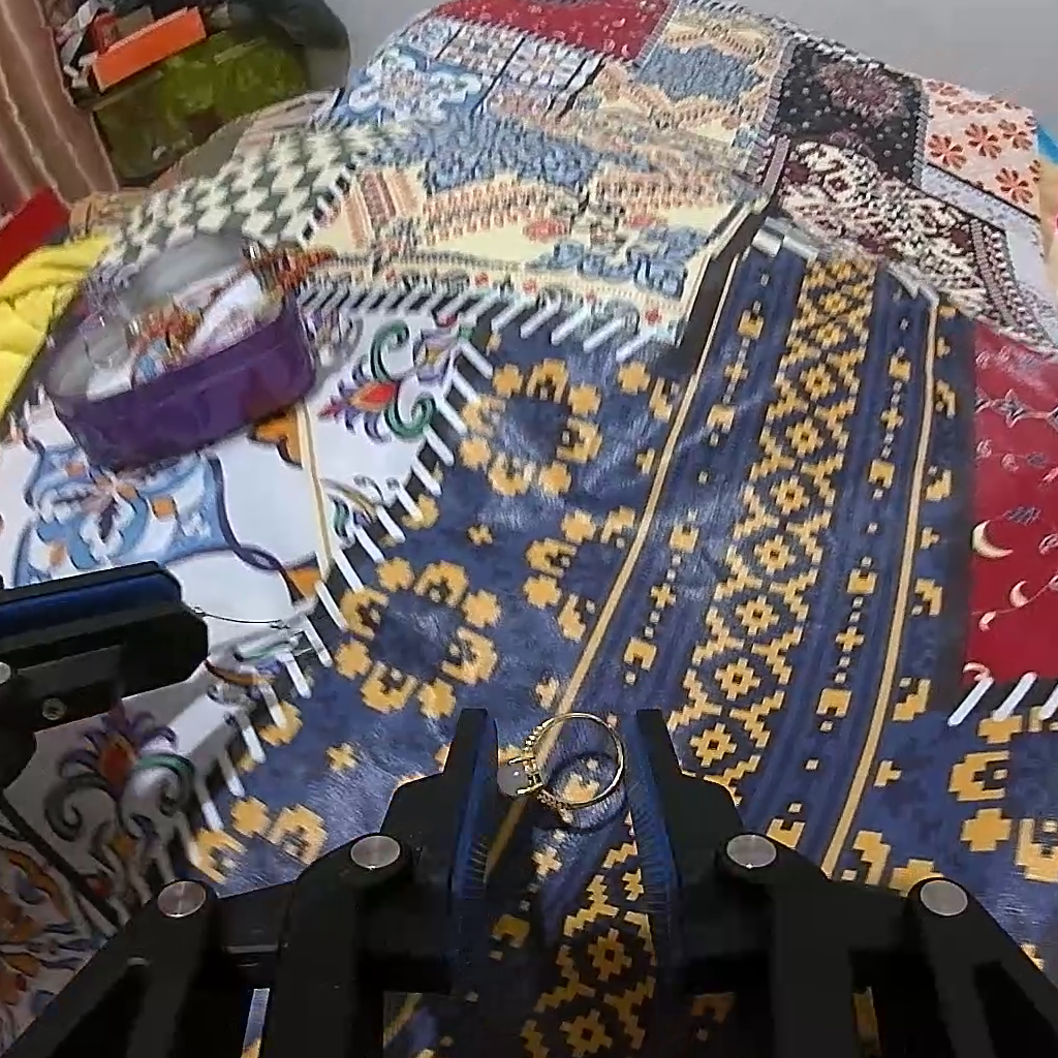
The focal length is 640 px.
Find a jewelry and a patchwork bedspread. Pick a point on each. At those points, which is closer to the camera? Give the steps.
Jewelry: at (517, 775), depth ≈ 13.8 cm
Patchwork bedspread: at (728, 406), depth ≈ 17.3 cm
Comparison: 13.8 < 17.3
Answer: jewelry
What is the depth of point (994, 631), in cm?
11.9
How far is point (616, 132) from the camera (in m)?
0.43
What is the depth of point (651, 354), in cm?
17.8
